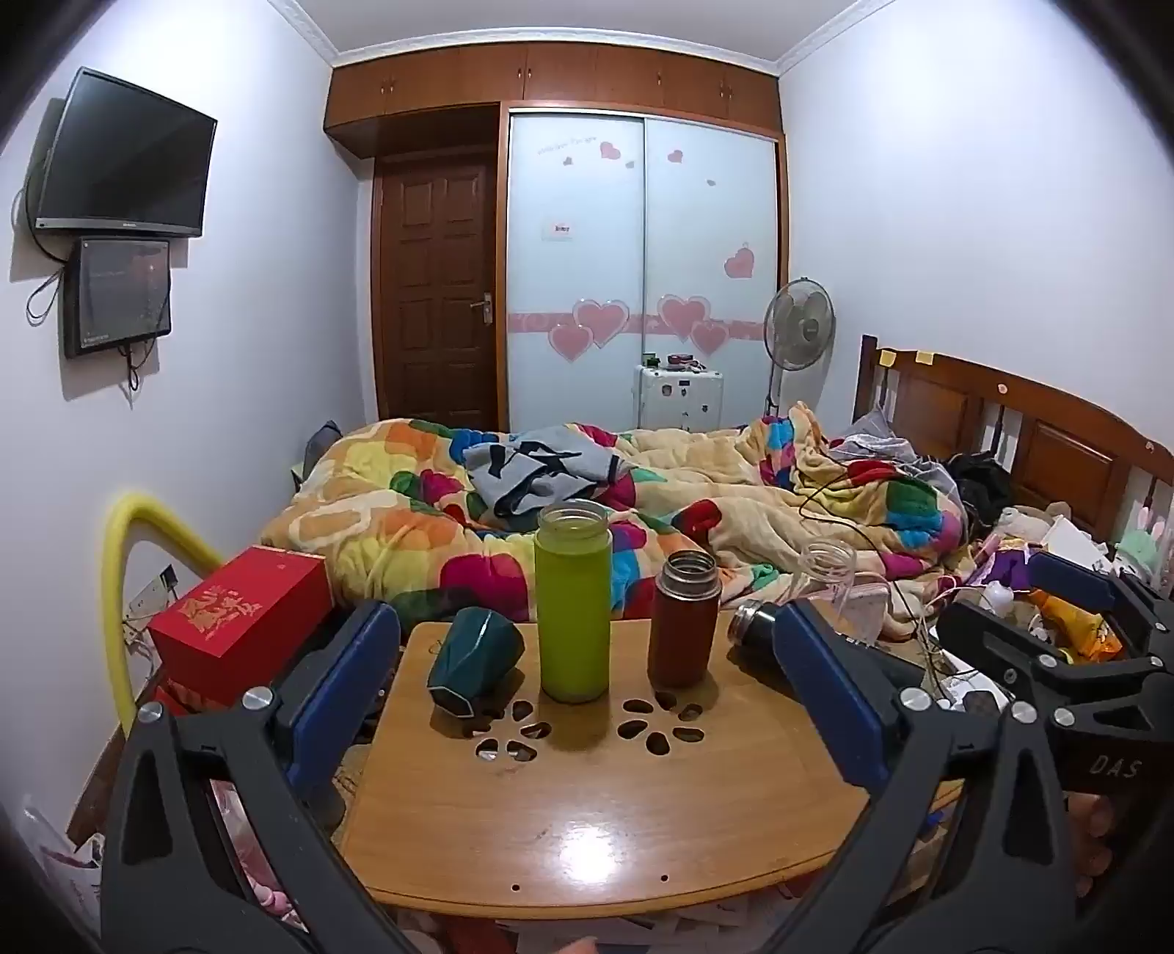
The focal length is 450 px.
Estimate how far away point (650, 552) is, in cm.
72.2
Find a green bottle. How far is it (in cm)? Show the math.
Position in the image: (572, 544)
Edges: (536, 601), (610, 601)
Apparent span = 610 - 536 = 74 px
Real span ≈ 5.9 cm
Distance = focal length * real span / apparent span = 450 * 5.9 / 74 = 35.9 cm
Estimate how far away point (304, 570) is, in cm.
55.0
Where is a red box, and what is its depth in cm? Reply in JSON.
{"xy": [238, 627], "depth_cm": 39.5}
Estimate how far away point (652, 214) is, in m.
2.045
